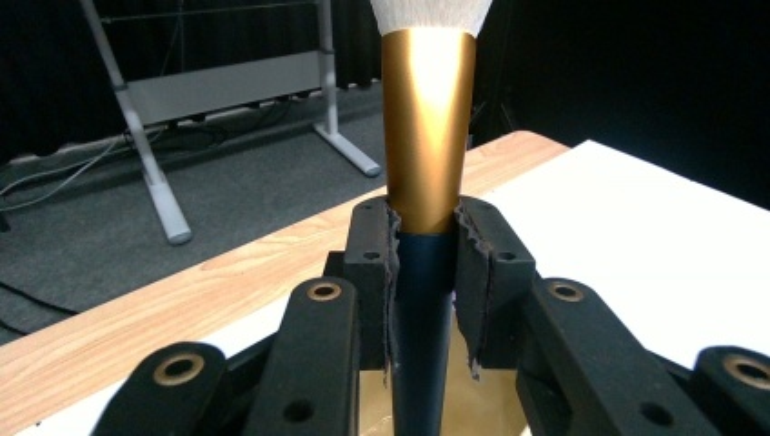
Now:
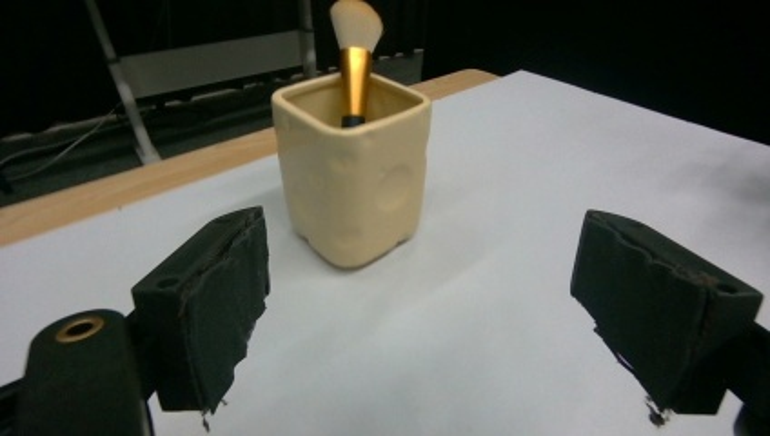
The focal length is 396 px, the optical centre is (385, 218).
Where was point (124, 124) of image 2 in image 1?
[132, 148]
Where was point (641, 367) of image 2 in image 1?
on the gripper
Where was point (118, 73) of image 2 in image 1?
[126, 100]
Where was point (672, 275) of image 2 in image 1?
on the gripper
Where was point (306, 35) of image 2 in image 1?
[325, 57]
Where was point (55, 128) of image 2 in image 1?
[65, 149]
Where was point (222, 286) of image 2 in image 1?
on the gripper
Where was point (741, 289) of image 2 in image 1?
on the gripper
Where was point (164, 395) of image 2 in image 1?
on the gripper
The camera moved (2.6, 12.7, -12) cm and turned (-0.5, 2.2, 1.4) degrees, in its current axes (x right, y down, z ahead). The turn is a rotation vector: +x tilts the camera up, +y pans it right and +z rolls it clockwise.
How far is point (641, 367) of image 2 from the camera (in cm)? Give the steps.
In image 1: it moves with the camera, so can't triangulate
Depth by eye ≈ 7.7 cm
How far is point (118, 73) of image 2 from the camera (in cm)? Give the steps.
In image 1: (126, 100)
Lens distortion: small
Without the rotation = (126, 100) rotated by (0.5, -2.2, -1.4) degrees = (100, 100)
Parallax in y = 100 - 73 = 27 px
Pixels from centre = 100 - 218 = -118 px
Depth = (focal length × move down - pixels from centre × move ahead) / parallax = (396 × 12.7 - (-118) × (-12)) / 27 = (5029.2 - 1416) / 27 = 3613.2 / 27 = 133.8 cm
